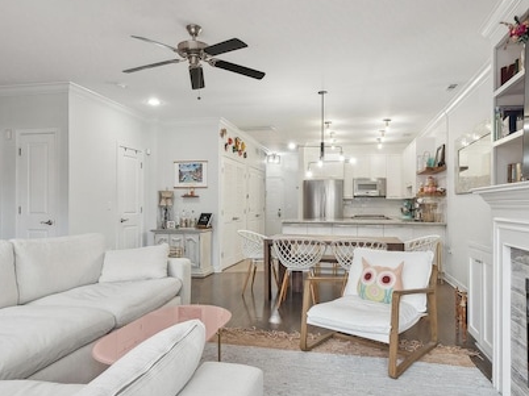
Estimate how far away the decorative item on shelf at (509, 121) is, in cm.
280.1
